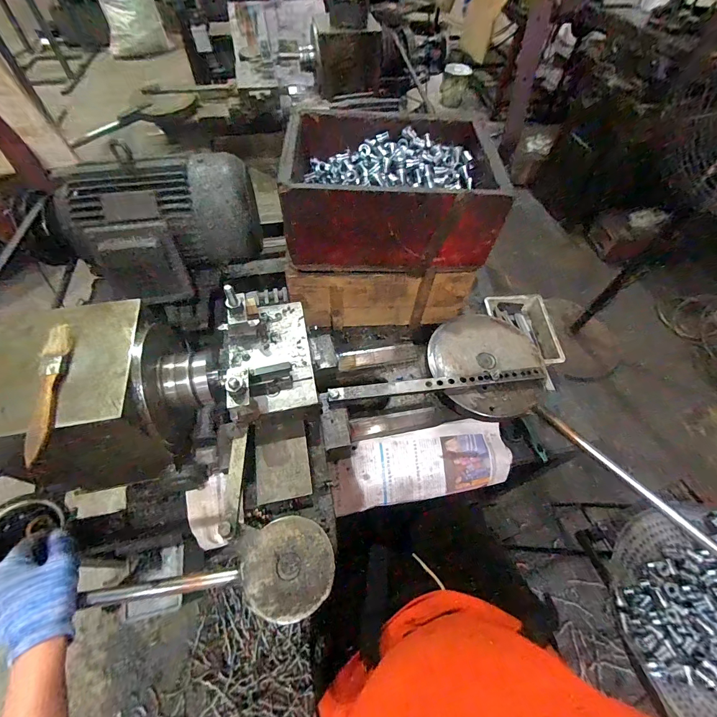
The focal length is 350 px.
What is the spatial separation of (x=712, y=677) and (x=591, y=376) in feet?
4.445

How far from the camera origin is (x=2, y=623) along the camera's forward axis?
336 mm

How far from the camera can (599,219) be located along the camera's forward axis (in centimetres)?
200.1

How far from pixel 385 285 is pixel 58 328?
19.04 inches

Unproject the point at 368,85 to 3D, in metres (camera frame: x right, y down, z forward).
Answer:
(0.030, -0.805, 1.024)

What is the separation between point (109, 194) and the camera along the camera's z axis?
559 mm

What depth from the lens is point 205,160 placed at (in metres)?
0.588

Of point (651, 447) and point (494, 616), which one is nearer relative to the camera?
point (494, 616)

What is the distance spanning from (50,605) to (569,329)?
74.95 inches

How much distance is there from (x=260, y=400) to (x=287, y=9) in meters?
2.682

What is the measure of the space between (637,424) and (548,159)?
1.666 metres

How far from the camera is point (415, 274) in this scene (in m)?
0.640

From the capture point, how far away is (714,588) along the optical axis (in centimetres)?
57.2

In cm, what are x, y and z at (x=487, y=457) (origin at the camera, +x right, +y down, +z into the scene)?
(22.7, 17.4, 61.0)

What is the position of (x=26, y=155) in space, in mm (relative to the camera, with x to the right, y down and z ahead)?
(-663, -405, 693)

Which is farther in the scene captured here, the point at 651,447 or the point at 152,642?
the point at 651,447

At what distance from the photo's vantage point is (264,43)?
214.0 centimetres

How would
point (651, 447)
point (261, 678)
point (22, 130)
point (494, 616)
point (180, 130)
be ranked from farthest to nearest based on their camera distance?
point (651, 447)
point (180, 130)
point (261, 678)
point (22, 130)
point (494, 616)

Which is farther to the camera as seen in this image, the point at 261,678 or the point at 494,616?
the point at 261,678

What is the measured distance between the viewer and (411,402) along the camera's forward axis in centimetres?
56.6

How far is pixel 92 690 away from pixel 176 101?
1.691 meters

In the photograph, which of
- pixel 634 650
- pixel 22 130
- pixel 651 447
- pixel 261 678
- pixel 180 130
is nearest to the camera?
pixel 634 650

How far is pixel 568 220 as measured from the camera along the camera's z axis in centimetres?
210.3
